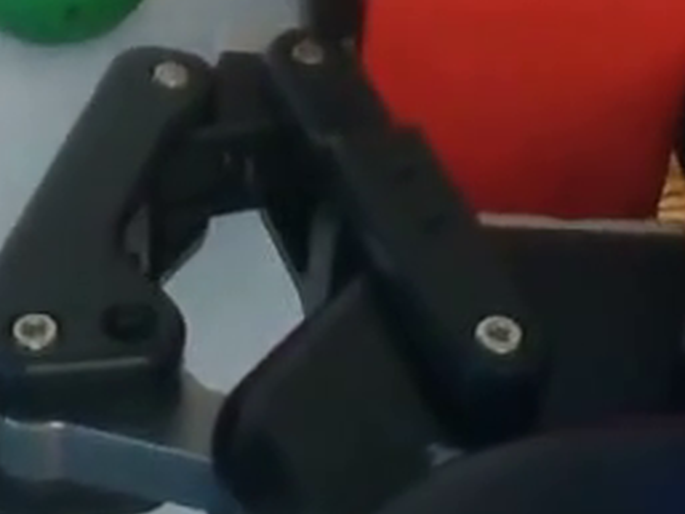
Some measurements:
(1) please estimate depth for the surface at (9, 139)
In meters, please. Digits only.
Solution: 0.386
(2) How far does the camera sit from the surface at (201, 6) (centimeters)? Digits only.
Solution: 37.6
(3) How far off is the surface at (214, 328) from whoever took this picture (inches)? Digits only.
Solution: 16.8
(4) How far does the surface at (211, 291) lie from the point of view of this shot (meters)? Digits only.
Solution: 0.420
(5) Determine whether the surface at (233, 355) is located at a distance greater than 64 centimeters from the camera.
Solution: no
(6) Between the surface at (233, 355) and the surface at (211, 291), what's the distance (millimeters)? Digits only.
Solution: 22
